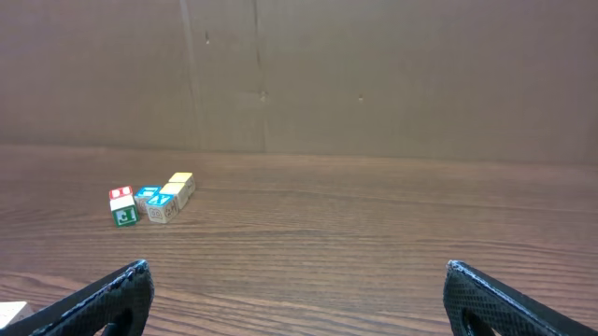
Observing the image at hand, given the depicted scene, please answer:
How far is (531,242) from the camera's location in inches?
14.86

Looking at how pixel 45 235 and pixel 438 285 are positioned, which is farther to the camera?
pixel 45 235

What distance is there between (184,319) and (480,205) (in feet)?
1.403

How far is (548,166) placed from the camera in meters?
0.567

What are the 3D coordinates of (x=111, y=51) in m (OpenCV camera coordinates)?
(-0.376, -0.234, 0.611)

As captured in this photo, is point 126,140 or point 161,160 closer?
point 161,160

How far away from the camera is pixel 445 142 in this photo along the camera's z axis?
589 millimetres

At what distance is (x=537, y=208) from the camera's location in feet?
1.451

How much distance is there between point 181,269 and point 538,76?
63.5 centimetres

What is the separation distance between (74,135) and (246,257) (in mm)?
616

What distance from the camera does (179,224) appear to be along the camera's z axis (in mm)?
430

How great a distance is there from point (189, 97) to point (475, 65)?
1.780 ft

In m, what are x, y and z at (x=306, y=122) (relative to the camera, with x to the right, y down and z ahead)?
(0.021, -0.089, 0.611)

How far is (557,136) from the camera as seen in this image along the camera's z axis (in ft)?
1.814

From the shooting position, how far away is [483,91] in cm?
53.7

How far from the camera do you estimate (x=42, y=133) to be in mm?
734

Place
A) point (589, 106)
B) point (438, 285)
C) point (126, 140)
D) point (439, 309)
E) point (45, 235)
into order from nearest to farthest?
point (439, 309), point (438, 285), point (45, 235), point (589, 106), point (126, 140)
